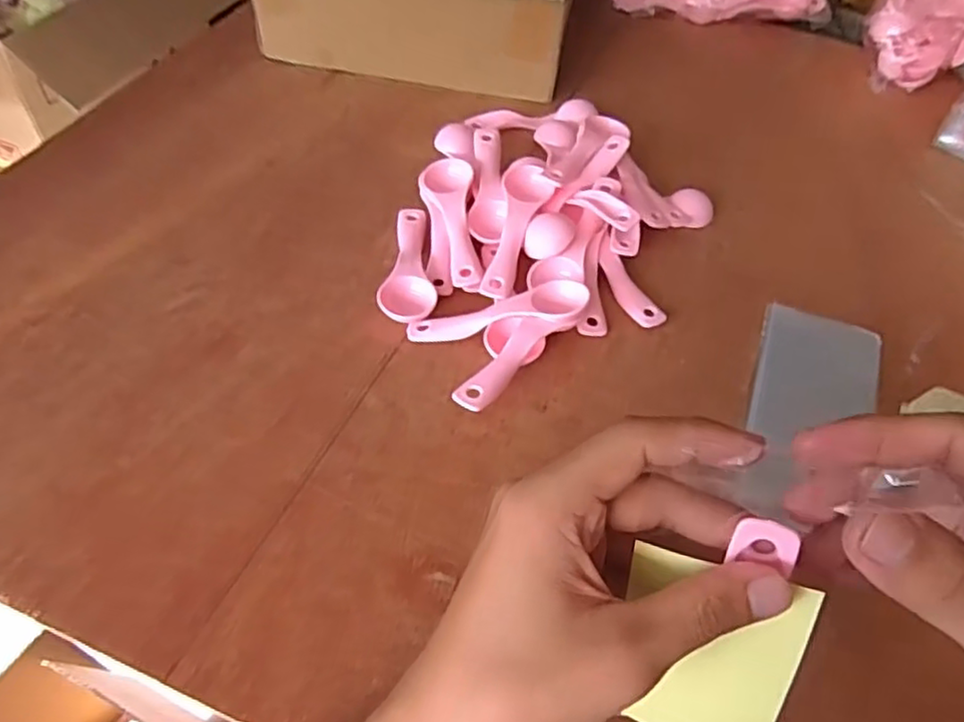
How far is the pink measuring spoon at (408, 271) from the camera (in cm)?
46.2
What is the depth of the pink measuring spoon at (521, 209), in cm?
46.2
